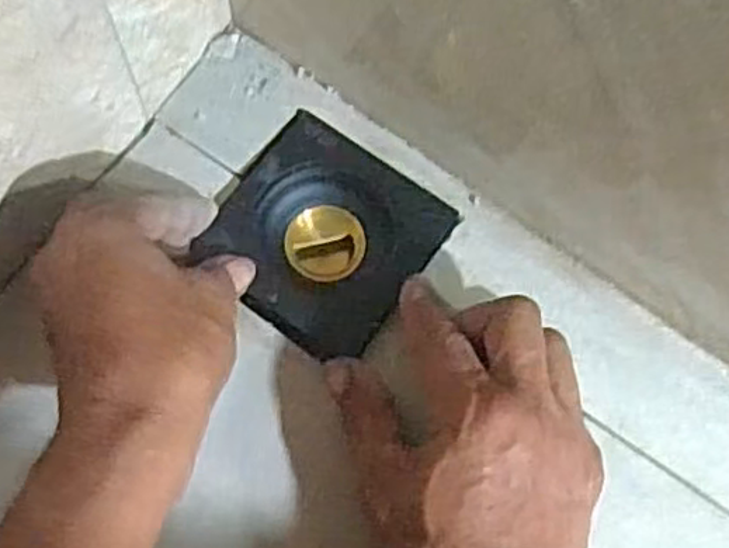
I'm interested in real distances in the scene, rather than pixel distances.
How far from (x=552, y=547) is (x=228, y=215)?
8.56 inches

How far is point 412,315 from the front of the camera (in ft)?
1.418

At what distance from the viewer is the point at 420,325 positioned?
42.5 cm

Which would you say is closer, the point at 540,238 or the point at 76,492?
the point at 76,492

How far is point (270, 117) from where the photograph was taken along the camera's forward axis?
1.571ft

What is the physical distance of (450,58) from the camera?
38.7cm

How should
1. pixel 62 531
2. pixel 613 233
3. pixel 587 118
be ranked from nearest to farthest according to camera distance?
pixel 62 531, pixel 587 118, pixel 613 233

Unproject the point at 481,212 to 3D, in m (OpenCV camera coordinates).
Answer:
(0.059, -0.031, 0.470)

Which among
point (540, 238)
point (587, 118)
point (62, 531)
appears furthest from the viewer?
point (540, 238)

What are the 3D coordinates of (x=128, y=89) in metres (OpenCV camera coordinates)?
(-0.115, -0.090, 0.437)

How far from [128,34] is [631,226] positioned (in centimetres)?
23.9

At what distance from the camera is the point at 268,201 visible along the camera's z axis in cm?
46.8

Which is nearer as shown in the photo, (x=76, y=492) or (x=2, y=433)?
(x=76, y=492)

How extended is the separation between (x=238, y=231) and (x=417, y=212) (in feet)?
0.303

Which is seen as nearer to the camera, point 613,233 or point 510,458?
point 510,458

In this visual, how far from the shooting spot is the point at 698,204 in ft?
1.177

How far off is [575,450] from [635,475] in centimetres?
5.6

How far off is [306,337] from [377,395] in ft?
0.152

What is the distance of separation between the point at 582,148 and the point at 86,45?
8.32 inches

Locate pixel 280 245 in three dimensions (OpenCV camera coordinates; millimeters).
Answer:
(-44, -15, 471)

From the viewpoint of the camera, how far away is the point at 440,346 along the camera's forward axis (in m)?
0.410

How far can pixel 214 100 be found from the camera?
18.95 inches

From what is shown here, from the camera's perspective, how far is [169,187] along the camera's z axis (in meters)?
0.466
